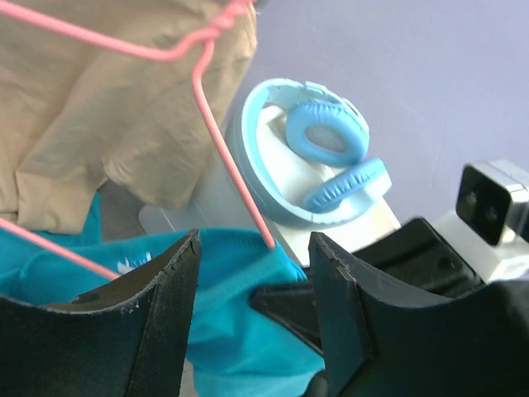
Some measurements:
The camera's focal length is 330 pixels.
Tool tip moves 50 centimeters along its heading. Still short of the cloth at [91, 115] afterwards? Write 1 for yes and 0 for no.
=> 0
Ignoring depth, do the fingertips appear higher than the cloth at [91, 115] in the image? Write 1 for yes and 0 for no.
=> 0.
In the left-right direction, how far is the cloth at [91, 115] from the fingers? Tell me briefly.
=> Approximately 17.0 centimeters left.
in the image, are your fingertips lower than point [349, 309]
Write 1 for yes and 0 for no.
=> 0.
